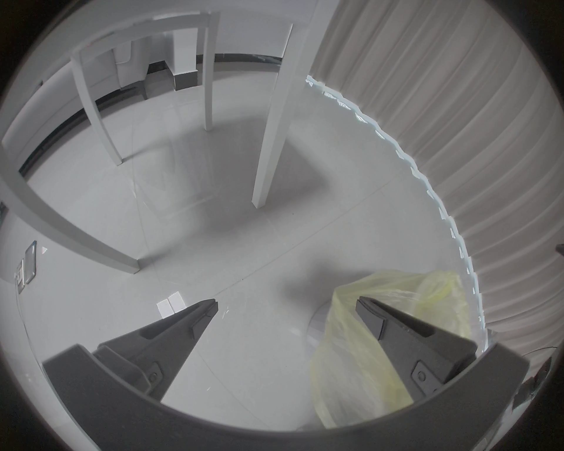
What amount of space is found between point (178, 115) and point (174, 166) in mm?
327

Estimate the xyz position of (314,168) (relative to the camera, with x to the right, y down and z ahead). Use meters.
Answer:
(0.116, -0.207, 0.514)

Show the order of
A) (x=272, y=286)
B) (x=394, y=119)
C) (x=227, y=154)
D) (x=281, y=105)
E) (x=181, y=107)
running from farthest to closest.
(x=394, y=119), (x=181, y=107), (x=227, y=154), (x=272, y=286), (x=281, y=105)

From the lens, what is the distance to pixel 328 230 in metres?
0.419

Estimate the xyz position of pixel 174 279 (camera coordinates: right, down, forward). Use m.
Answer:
(-0.225, 0.111, 0.266)

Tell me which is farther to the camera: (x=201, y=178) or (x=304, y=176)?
(x=304, y=176)

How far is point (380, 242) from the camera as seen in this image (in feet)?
1.510

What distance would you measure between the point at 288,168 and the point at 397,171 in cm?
73.8

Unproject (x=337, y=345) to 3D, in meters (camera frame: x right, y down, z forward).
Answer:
(0.132, 0.282, 0.290)

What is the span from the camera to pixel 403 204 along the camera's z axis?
2.004ft

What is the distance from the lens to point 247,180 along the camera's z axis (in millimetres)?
415

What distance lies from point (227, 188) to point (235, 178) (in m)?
0.043

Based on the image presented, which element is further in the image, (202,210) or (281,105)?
(202,210)

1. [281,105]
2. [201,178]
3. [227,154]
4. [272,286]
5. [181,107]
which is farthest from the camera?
[181,107]

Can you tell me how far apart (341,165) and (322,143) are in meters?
0.136

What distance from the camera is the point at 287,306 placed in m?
0.309

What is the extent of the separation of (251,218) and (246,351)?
0.298 meters

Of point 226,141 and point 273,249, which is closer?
point 273,249

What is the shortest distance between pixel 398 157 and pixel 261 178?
3.641 ft

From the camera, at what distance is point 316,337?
0.961ft

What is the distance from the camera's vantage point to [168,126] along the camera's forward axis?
430mm

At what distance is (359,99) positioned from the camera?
95.4 centimetres

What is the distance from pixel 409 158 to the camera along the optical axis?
894 mm
